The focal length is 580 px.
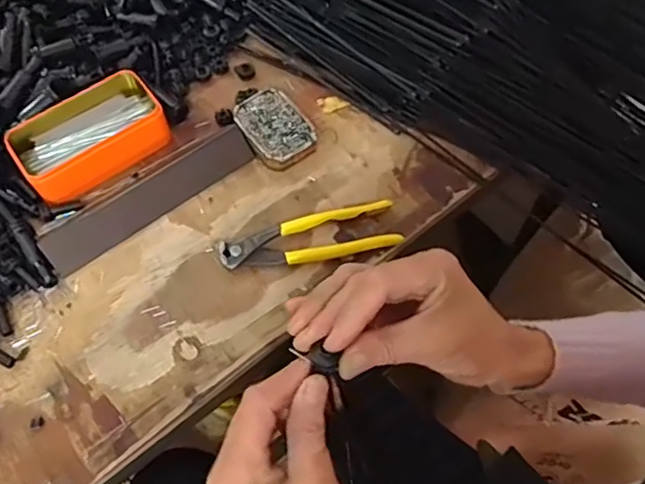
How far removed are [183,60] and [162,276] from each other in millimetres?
252

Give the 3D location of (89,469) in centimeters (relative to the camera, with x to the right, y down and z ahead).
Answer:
(-18.4, 17.9, 45.7)

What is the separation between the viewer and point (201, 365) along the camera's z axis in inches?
19.61

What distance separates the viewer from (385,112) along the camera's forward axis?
24.20 inches

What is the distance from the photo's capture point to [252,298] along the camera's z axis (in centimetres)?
52.5

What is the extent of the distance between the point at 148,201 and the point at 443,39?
34.7 centimetres

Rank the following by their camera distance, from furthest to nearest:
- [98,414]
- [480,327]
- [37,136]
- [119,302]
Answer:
[37,136]
[119,302]
[98,414]
[480,327]

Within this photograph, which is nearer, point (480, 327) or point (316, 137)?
point (480, 327)

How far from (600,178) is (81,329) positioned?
1.628ft

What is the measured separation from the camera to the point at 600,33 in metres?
0.605

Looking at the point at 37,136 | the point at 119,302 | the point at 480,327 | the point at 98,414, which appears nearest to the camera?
the point at 480,327

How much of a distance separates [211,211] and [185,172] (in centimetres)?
5.2

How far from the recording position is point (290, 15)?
0.665 metres

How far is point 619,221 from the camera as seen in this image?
0.551 metres

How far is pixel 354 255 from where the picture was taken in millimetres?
541

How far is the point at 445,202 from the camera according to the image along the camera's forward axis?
570 mm

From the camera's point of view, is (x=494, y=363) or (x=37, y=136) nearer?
(x=494, y=363)

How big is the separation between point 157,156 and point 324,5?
253 millimetres

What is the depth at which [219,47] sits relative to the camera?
0.653m

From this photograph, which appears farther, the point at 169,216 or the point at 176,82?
the point at 176,82

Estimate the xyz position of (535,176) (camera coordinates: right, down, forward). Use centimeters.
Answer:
(21.3, -6.6, 58.3)

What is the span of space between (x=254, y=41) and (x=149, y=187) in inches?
8.57

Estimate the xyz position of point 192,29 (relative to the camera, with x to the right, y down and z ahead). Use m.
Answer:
(-0.147, -0.241, 0.658)
